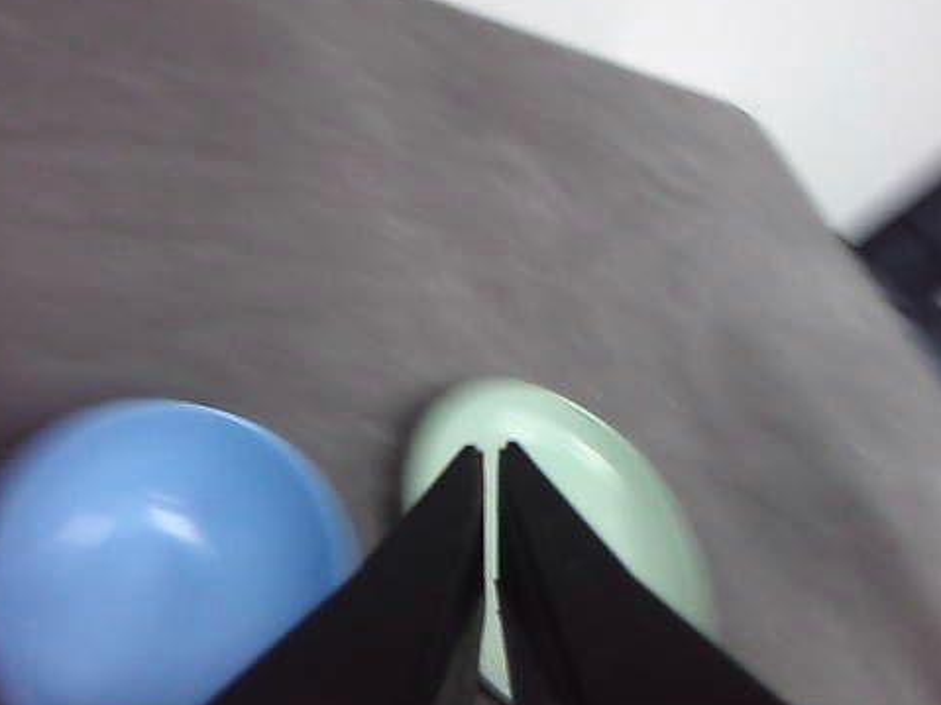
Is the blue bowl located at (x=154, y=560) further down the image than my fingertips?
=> Yes.
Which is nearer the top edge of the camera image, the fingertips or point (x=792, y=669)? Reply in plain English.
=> The fingertips are nearer the top of the camera image than point (x=792, y=669).
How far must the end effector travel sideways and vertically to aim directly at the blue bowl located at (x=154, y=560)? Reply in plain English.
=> The horizontal and vertical correction to target the blue bowl located at (x=154, y=560) is 14.1cm left and 17.8cm down.
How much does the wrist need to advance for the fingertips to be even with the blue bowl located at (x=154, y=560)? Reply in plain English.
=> The approach depth from the fingertips to the blue bowl located at (x=154, y=560) is about 19.9cm.
